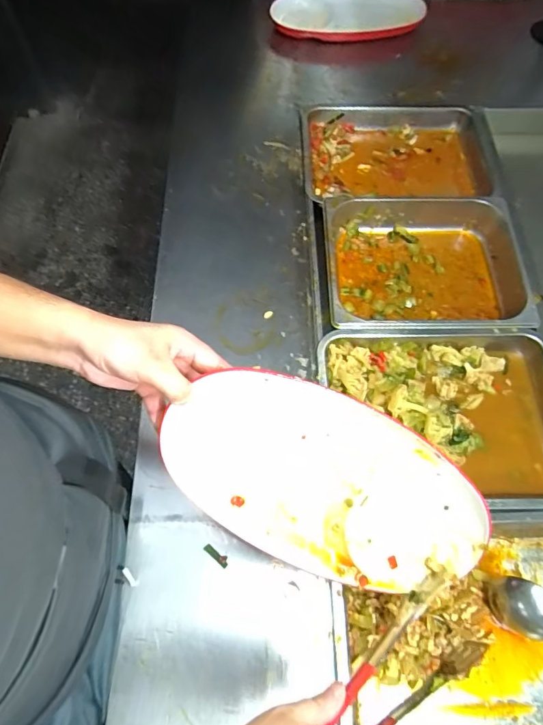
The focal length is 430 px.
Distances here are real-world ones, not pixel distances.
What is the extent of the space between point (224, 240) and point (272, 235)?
8.2 cm

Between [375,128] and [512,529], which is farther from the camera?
[375,128]

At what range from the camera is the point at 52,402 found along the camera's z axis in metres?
0.467

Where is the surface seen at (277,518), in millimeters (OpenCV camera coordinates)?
(6, 161, 441)

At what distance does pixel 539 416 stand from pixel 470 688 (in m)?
0.359

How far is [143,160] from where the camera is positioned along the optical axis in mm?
1834

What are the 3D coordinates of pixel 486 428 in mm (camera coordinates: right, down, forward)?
(308, 94, 614)

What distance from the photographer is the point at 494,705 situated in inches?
19.03

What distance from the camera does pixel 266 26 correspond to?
0.974m

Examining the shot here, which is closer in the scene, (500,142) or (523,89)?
(500,142)

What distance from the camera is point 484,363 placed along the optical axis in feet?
2.113

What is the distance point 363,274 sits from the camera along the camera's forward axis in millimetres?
751

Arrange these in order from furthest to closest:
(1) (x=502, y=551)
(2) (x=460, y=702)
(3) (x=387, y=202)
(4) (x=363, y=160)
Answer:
(4) (x=363, y=160), (3) (x=387, y=202), (1) (x=502, y=551), (2) (x=460, y=702)

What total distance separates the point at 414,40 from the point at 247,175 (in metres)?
0.524

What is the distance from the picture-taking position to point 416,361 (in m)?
0.646

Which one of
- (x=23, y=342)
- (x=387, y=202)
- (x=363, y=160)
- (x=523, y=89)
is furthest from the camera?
(x=523, y=89)

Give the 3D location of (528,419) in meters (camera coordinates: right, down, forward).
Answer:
(0.370, 0.082, 0.616)

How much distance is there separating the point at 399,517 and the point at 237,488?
172 millimetres

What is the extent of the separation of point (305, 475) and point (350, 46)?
3.119 feet

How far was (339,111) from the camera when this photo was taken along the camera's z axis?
84.1 cm

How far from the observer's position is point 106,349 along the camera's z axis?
0.356m

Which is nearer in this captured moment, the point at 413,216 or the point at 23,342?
the point at 23,342

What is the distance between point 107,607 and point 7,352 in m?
0.293
